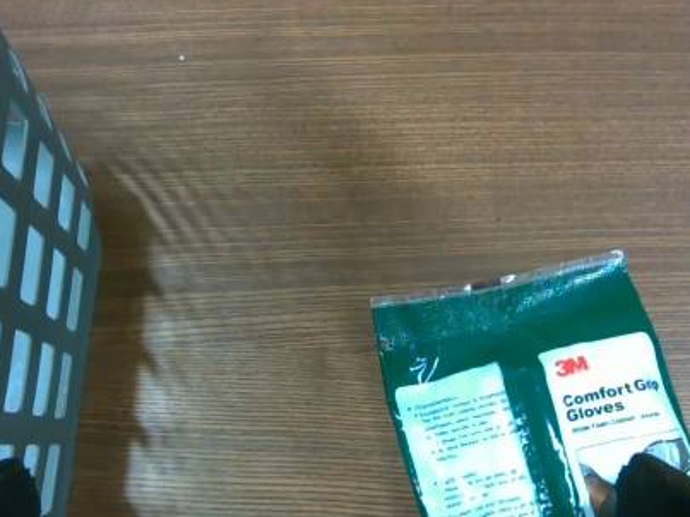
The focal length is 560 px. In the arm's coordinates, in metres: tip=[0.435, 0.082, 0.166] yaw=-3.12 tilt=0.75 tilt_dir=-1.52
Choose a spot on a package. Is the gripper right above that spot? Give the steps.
Package: pixel (529, 387)
Spot straight below the gripper: (334, 470)
Error right in the picture ≈ 0.092 m
Error up in the picture ≈ 0.038 m
Picture right, in the arm's axes = (cos(yaw), sin(yaw)) = (cos(-3.12), sin(-3.12)) = (-1.000, -0.022)
Picture up, in the arm's axes = (-sin(yaw), cos(yaw)) = (0.022, -1.000)
Move = error right × picture right + error up × picture up = 0.092 × (-1.000, -0.022) + 0.038 × (0.022, -1.000) = (-0.091, -0.040) m
New position = tip + move = (0.435, 0.082) + (-0.091, -0.040) = (0.344, 0.042) m
Distance to move = √((-0.091)² + (-0.040)²) = 0.099 m
Lined up (within 0.02 m)? 0.099 ≥ 0.02, so no
